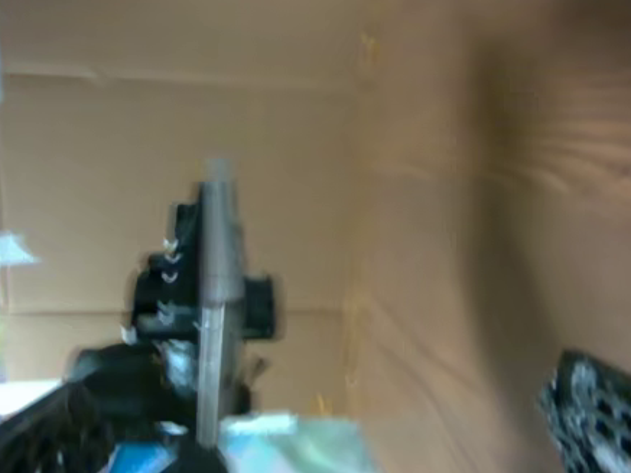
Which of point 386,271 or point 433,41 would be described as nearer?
point 433,41

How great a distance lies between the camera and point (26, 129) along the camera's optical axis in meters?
0.71

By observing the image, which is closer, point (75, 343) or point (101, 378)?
point (101, 378)

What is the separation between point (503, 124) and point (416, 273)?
0.22m

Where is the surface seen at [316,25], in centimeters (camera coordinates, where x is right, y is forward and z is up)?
(0.2, 73.6, 33.5)

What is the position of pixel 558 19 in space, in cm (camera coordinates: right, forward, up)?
(15.9, 30.6, 14.3)

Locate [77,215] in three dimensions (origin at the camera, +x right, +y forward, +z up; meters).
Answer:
(-0.383, 0.742, 0.034)

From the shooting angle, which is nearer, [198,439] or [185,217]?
[185,217]

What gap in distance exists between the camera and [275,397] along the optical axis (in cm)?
84.5

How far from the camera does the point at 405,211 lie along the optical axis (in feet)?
1.91

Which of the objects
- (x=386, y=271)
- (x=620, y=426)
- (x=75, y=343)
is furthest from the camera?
(x=75, y=343)

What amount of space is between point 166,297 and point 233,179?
1.578 ft

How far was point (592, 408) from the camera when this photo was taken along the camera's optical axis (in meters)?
0.08

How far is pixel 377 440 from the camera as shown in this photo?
68.0 centimetres

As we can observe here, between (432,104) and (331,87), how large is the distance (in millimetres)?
292

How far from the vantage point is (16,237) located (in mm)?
735

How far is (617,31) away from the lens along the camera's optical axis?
25.9 centimetres

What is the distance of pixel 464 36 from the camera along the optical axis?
0.43 metres

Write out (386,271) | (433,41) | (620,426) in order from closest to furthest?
(620,426) < (433,41) < (386,271)

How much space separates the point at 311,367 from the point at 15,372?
0.51 metres

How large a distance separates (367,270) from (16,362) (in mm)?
608

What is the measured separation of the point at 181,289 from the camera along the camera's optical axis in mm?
298

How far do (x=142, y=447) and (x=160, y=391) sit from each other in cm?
3.9
